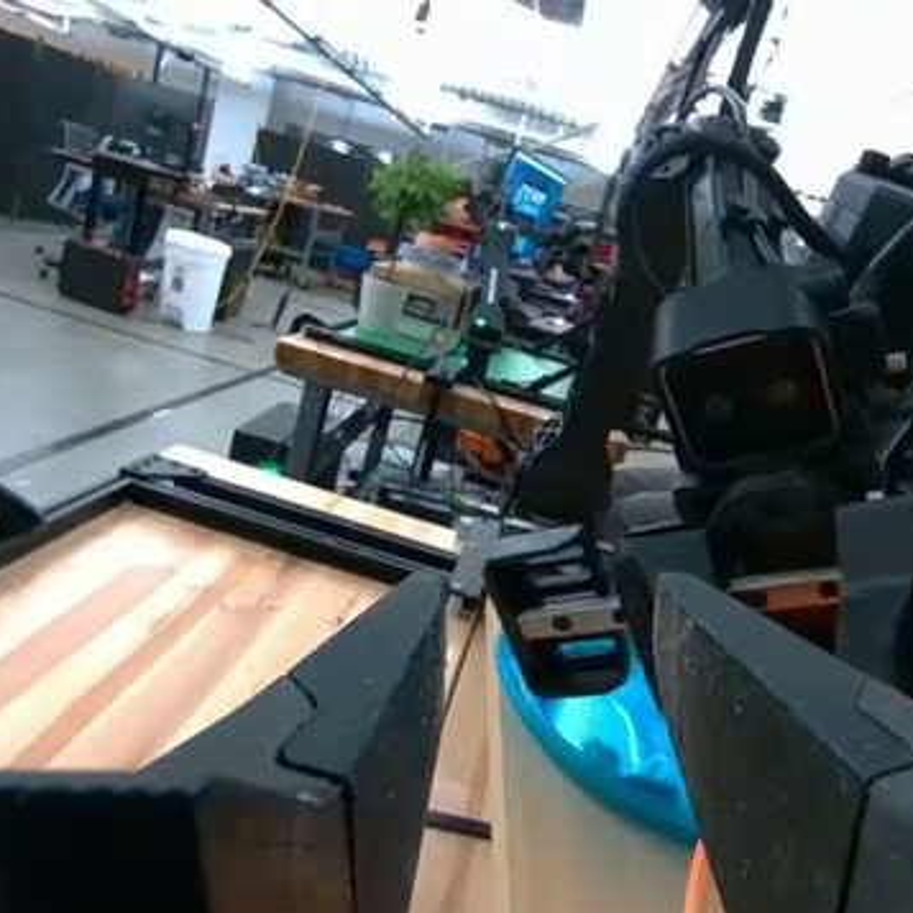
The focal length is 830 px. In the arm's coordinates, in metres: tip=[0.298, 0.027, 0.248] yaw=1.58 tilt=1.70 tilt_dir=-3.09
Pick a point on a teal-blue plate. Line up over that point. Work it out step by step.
Teal-blue plate: at (597, 742)
Where the gripper would land: below the picture
Gap right in the picture: about 0.054 m
Gap up in the picture: about 0.150 m
Picture right, in the arm's axes = (cos(yaw), sin(yaw)) = (cos(1.58), sin(1.58)) = (-0.009, 1.000)
Picture up, in the arm's axes = (-sin(yaw), cos(yaw)) = (-1.000, -0.009)
Move = gap right * picture right + gap up * picture up = 0.054 * (-0.009, 1.000) + 0.150 * (-1.000, -0.009) = (-0.150, 0.053) m
Target = tip + move = (0.298, 0.027) + (-0.150, 0.053) = (0.148, 0.080) m
Distance to move = sqrt((-0.150)^2 + 0.053^2) = 0.159 m
Lined up before the move (within 0.02 m)? 0.159 >= 0.02, so no
